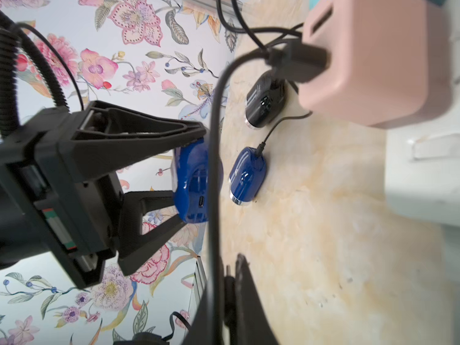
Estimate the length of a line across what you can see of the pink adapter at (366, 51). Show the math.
True size ≈ 3.6 cm
Edges: (324, 48), (428, 56)
Size in pixels = sqrt((428 - 324)^2 + (56 - 48)^2) = 104 px
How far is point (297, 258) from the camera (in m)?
0.17
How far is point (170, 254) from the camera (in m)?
0.60
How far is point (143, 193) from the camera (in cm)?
17.4
